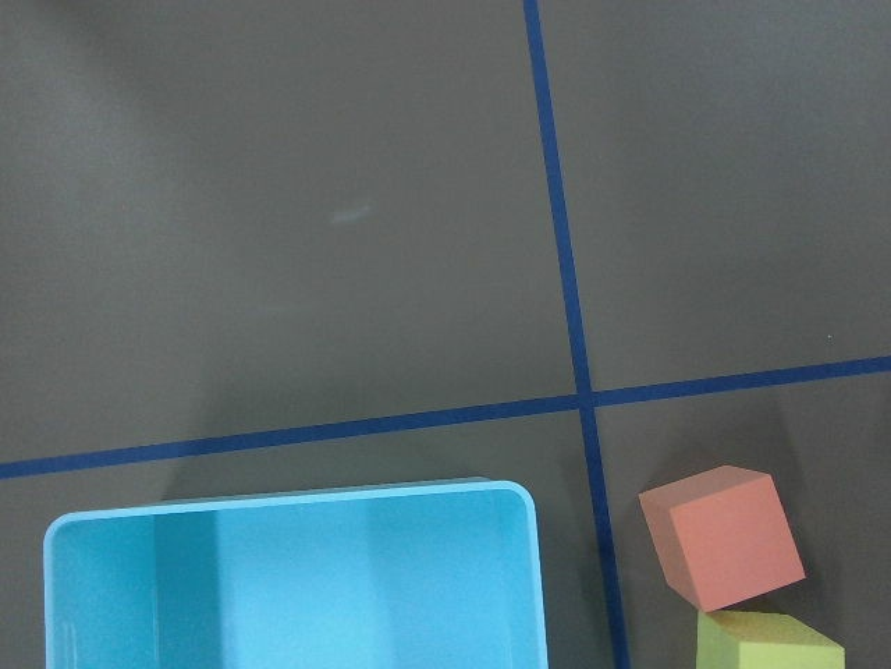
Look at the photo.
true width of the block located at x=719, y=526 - 0.081m
